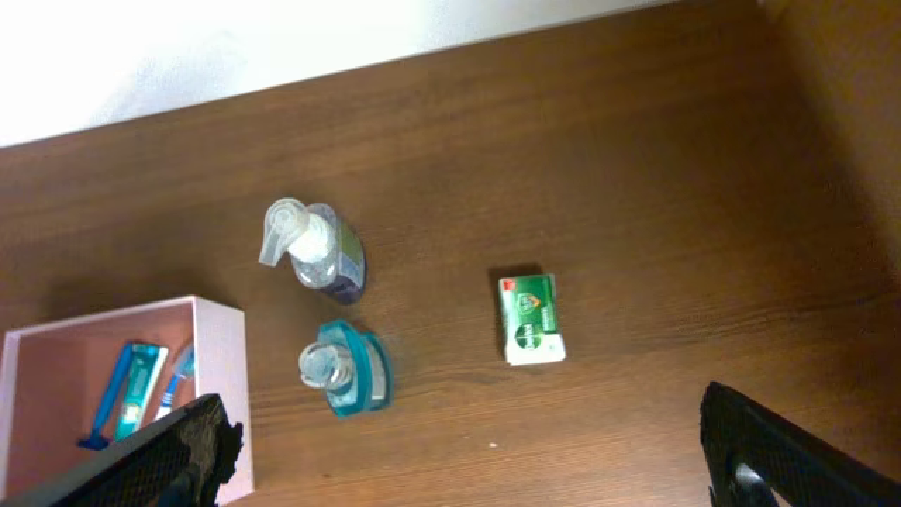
Q: Would moving the green soap packet @ (532, 347) rightward in the camera view bring it horizontally closer to the teal mouthwash bottle @ (345, 366)?
A: no
Q: If a scanner moves across this frame right to left, which of the teal mouthwash bottle @ (345, 366) or the green soap packet @ (532, 347) gets scanned earlier?
A: the green soap packet
